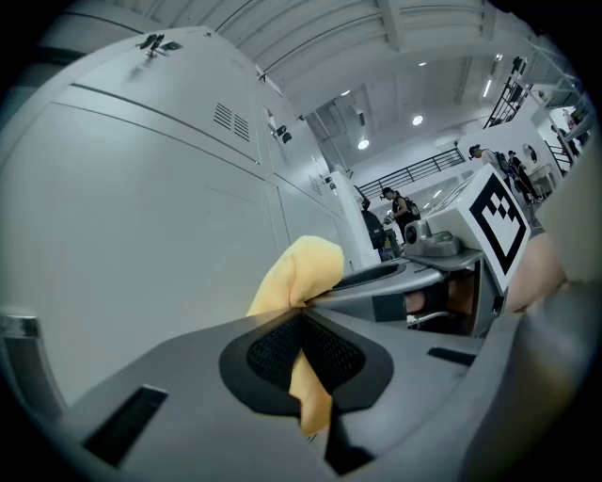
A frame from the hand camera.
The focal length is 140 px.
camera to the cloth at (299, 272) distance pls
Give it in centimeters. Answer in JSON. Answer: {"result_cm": 9.8}
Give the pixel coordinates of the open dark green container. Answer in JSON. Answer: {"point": null}
